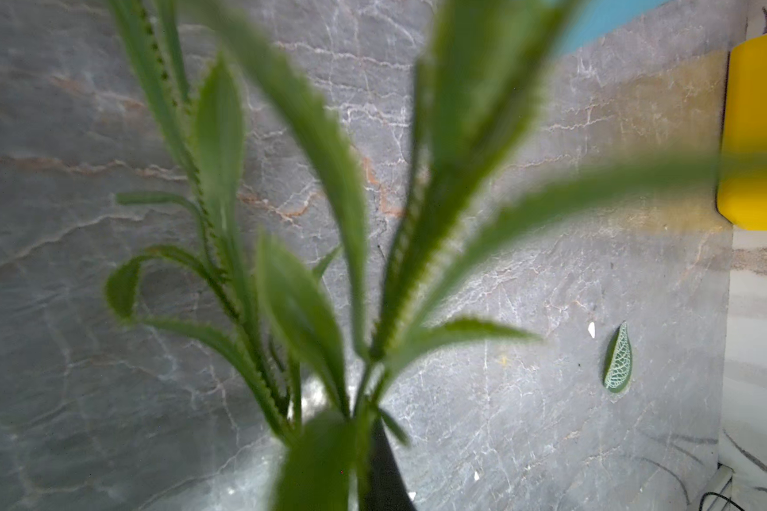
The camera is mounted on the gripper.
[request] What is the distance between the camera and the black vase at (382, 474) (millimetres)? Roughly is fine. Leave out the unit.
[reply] 63
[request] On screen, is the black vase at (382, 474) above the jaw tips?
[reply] no
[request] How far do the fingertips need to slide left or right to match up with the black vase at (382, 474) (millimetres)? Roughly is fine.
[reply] 7 to the right
